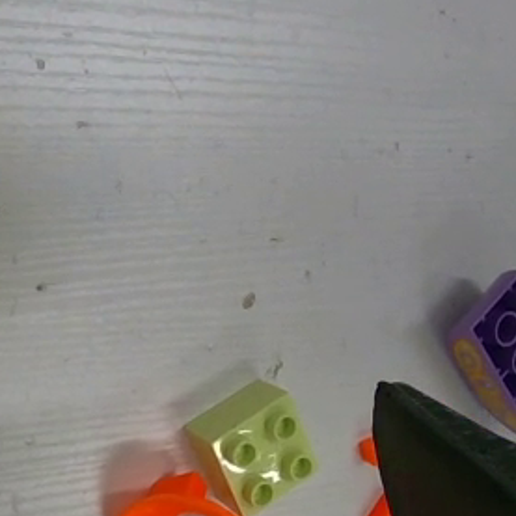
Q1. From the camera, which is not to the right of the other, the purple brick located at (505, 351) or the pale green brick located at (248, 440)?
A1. the pale green brick

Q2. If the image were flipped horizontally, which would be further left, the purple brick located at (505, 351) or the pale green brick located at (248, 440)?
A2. the purple brick

